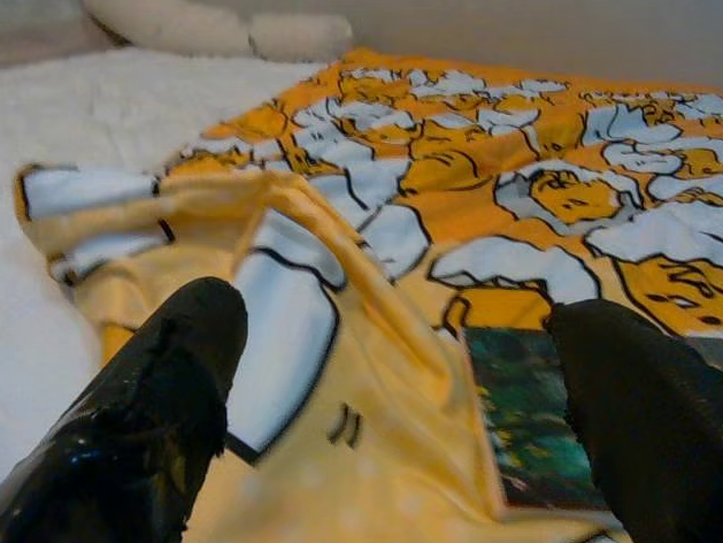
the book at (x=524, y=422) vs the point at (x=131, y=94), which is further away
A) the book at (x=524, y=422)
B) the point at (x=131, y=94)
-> B)
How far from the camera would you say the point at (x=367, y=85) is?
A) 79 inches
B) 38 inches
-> B)
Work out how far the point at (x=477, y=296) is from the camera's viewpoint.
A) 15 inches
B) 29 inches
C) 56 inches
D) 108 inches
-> A)
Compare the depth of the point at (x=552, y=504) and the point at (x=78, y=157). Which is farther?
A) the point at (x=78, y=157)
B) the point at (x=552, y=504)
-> A)
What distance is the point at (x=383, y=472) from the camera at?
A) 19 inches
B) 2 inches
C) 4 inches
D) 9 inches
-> D)
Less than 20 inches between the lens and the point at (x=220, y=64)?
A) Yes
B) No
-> B)
